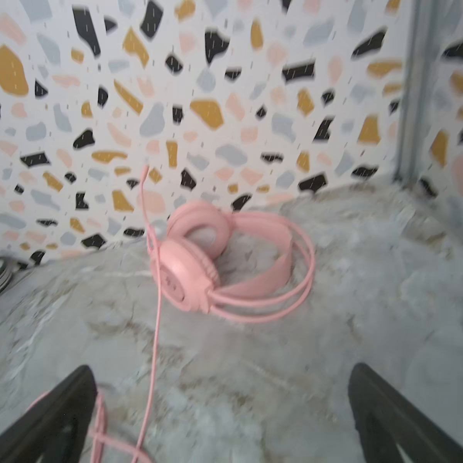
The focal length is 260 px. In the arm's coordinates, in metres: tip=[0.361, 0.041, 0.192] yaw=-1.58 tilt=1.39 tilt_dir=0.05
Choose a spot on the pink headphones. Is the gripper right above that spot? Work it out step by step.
Pink headphones: pixel (191, 276)
Spot straight below the gripper: below the picture
Error right in the picture ≈ -0.077 m
Error up in the picture ≈ 0.176 m
Picture right, in the arm's axes = (cos(yaw), sin(yaw)) = (cos(-1.58), sin(-1.58)) = (-0.009, -1.000)
Picture up, in the arm's axes = (-sin(yaw), cos(yaw)) = (1.000, -0.009)
Move = error right × picture right + error up × picture up = -0.077 × (-0.009, -1.000) + 0.176 × (1.000, -0.009) = (0.177, 0.075) m
Goal = tip + move = (0.361, 0.041) + (0.177, 0.075) = (0.538, 0.116) m
Distance to move = √(0.177² + 0.075²) = 0.192 m
Lined up (within 0.02 m)? 0.192 ≥ 0.02, so no
